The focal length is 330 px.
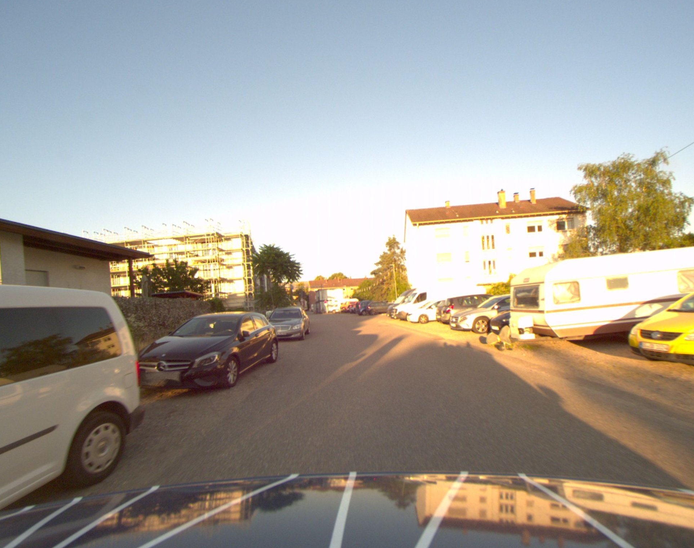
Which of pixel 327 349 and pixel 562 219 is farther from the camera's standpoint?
pixel 562 219

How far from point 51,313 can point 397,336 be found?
44.6ft

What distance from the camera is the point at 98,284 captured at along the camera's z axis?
39.4 ft

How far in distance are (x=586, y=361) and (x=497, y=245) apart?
3052cm

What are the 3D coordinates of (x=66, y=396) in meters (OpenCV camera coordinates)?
(-2.33, 1.03, 2.70)

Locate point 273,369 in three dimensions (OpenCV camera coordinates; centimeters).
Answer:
(-194, 256, 857)

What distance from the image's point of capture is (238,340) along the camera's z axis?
690 cm

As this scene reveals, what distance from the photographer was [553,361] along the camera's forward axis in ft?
26.1

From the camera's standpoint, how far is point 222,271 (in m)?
47.5

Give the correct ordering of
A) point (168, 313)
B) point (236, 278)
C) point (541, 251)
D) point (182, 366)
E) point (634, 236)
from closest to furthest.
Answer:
point (182, 366), point (168, 313), point (634, 236), point (541, 251), point (236, 278)

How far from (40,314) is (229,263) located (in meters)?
47.2

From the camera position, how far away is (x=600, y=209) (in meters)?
26.9

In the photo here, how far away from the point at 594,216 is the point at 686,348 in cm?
2790

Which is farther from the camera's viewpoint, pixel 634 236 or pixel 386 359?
pixel 634 236

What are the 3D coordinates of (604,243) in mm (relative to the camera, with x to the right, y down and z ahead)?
(22277, -2546, 28403)

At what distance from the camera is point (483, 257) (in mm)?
35795

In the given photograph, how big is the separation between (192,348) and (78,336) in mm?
3280

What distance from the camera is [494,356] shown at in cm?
886

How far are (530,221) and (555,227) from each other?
2.62 meters

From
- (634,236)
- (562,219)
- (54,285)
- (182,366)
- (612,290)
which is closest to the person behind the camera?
(182,366)

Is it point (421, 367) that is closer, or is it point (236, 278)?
point (421, 367)

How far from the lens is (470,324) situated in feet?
43.4

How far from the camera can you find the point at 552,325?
8267mm
